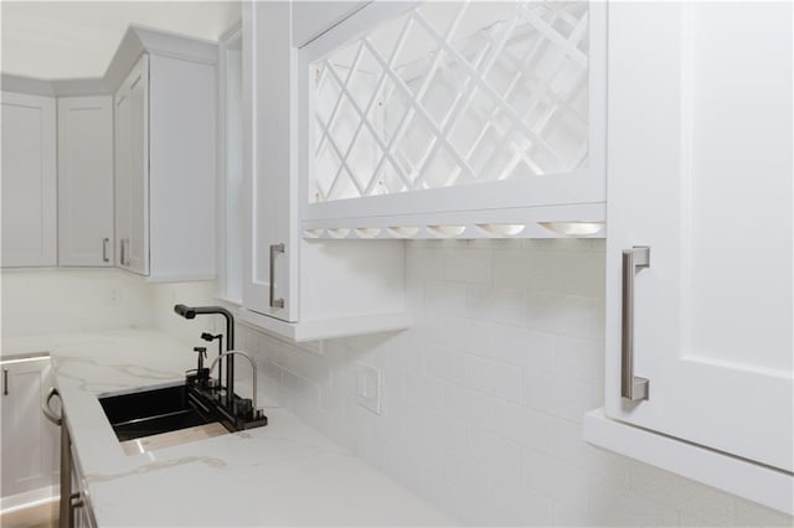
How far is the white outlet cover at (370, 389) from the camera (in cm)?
156.6
